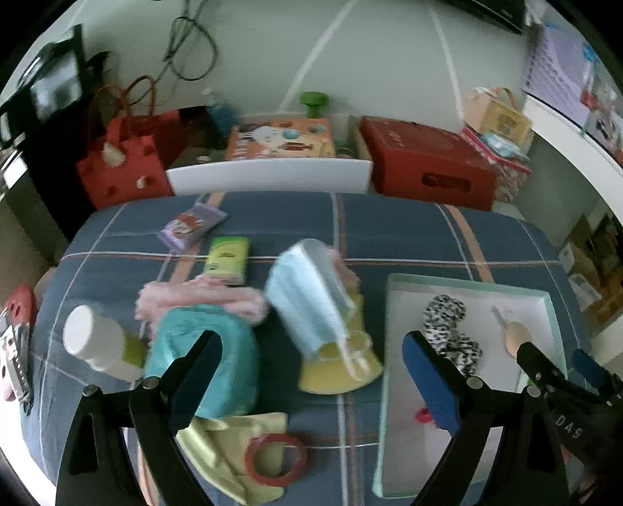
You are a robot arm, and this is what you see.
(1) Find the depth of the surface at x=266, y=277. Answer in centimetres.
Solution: about 28.6 cm
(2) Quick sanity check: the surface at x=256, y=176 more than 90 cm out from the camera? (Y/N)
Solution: N
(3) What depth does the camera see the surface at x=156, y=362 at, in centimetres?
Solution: about 14.1 cm
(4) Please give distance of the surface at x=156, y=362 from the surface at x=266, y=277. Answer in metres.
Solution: about 0.168 m
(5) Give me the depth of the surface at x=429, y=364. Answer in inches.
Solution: about 3.2 in
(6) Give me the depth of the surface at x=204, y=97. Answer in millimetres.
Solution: about 483 mm
